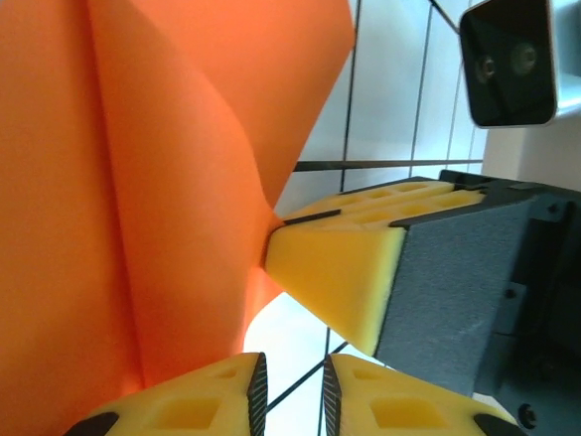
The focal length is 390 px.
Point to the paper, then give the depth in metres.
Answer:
(124, 186), 0.088 metres

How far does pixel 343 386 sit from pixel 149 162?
0.202ft

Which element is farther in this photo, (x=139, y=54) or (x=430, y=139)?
(x=430, y=139)

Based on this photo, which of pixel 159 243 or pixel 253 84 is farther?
pixel 253 84

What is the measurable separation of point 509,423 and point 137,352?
0.279 feet

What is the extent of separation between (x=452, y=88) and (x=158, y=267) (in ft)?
0.990

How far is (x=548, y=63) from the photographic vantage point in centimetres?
11.6

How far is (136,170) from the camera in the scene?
0.087 m

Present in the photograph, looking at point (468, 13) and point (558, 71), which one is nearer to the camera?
point (558, 71)

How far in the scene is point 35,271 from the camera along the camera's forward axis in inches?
3.08

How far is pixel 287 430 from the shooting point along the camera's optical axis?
0.180 metres

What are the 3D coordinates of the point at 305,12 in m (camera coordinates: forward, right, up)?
(0.138, 0.005, 0.072)

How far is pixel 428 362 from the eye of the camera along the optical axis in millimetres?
106

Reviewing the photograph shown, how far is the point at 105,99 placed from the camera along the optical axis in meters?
0.083

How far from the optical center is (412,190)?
137mm

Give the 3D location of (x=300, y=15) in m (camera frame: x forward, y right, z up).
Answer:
(0.136, 0.003, 0.069)

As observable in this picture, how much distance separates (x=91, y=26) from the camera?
79mm

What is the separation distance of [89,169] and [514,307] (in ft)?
0.385
